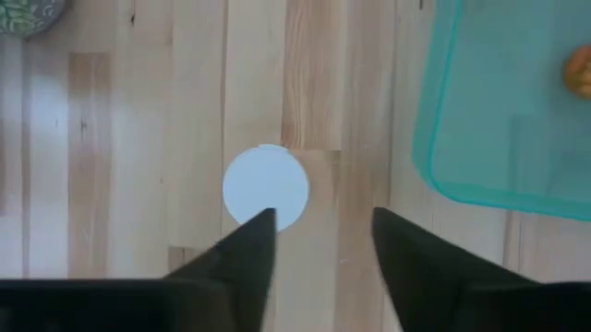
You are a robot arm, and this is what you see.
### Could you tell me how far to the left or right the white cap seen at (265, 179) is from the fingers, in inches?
1.0 inches left, more or less.

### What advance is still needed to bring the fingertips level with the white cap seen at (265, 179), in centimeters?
Around 5.0 centimeters forward.

